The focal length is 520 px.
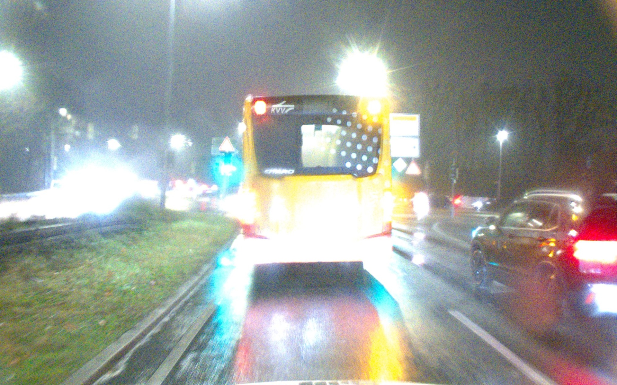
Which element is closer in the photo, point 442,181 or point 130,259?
point 130,259

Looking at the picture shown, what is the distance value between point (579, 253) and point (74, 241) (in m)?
8.16

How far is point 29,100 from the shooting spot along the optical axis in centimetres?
3858

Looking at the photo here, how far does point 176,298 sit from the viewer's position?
23.3ft

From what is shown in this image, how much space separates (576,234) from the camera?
5790mm

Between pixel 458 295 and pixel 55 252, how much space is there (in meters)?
6.19

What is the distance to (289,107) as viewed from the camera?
8091 mm

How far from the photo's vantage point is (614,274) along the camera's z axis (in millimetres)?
5355

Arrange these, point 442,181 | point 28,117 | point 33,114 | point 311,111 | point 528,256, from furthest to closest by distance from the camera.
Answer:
point 33,114 → point 28,117 → point 442,181 → point 311,111 → point 528,256

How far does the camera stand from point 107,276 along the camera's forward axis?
25.7ft

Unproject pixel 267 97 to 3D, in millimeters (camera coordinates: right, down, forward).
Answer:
(-717, -1364, 8081)

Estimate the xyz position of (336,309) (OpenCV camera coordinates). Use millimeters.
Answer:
(353, 1782, 8075)

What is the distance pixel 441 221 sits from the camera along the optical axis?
25291mm

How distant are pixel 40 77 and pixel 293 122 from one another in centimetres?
4710

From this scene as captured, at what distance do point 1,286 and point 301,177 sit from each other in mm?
4213

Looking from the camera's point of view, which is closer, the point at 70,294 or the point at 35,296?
the point at 35,296

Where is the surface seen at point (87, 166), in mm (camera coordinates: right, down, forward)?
(-3627, -354, 8333)

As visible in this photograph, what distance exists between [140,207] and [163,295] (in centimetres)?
699

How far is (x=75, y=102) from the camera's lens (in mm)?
51426

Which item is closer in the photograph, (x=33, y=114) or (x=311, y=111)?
(x=311, y=111)

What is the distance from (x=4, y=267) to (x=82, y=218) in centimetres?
275

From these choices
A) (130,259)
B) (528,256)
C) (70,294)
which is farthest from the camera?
(130,259)

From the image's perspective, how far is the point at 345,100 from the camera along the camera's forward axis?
817 centimetres
